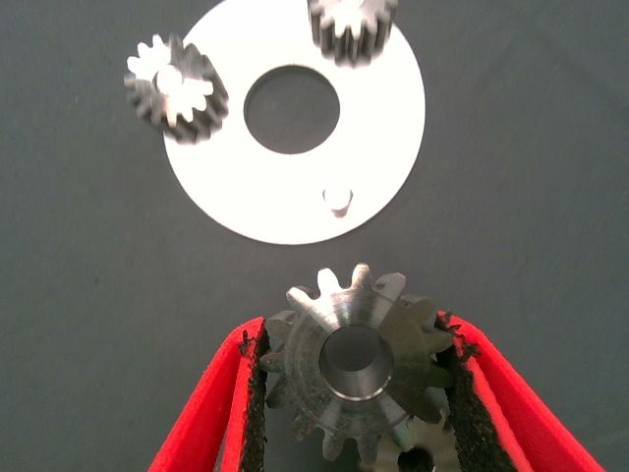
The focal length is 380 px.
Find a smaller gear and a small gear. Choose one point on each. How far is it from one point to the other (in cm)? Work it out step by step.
Smaller gear: at (350, 29), depth ≈ 18.3 cm
Small gear: at (178, 92), depth ≈ 17.9 cm
Offset in the image plane ≈ 8.9 cm
Depth offset = 18.3 - 17.9 = 0.4 cm
Distance = sqrt(offset in the image plane^2 + depth offset^2) = sqrt(8.9^2 + 0.4^2) = 8.9 cm
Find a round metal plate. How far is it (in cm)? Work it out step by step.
Pixel: (260, 192)
Opposite edges: (271, 242), (313, 43)
Apparent size = sqrt((313 - 271)^2 + (242 - 43)^2) = 203 px
Actual size ≈ 11.0 cm
Depth = focal length * actual size / apparent size = 380 * 11.0 / 203 = 20.6 cm
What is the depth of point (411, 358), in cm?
7.8
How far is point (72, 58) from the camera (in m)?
0.219
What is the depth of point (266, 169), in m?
0.204
